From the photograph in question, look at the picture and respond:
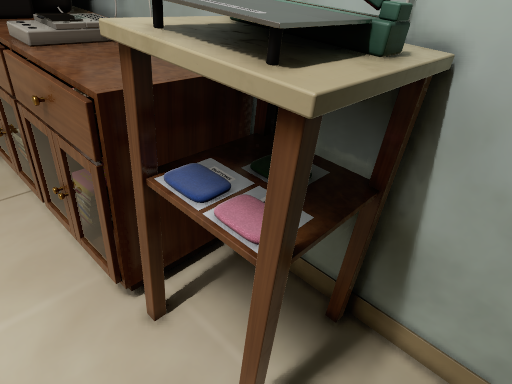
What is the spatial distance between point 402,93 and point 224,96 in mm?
455

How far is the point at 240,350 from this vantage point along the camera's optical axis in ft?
3.034

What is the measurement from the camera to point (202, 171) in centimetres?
73.9

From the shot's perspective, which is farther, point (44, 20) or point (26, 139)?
point (26, 139)

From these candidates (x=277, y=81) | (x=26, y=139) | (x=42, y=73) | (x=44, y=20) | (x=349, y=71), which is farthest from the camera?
(x=26, y=139)

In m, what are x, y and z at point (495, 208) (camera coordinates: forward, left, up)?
(0.697, -0.481, -0.033)

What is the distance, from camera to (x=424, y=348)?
3.022 feet

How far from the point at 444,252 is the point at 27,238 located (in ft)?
4.188

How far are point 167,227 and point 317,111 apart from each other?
73.3 cm

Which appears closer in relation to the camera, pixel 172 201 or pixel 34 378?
pixel 172 201

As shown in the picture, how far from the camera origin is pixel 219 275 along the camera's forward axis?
3.730ft

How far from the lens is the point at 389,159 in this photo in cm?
73.7

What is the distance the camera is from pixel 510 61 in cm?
60.1

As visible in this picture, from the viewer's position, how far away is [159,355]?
35.05 inches

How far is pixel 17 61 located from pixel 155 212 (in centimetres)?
54.1

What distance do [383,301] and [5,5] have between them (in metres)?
1.509

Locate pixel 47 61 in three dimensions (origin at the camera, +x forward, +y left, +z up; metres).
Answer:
(0.816, 0.490, 0.307)

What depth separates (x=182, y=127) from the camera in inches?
34.28

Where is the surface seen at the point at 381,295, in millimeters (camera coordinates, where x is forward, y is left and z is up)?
(967, -350, -289)

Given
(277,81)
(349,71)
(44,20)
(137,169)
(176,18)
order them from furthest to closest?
(44,20) → (137,169) → (176,18) → (349,71) → (277,81)

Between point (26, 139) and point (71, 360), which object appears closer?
point (71, 360)

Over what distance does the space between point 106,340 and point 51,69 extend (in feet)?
2.238

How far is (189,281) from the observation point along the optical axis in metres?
1.103
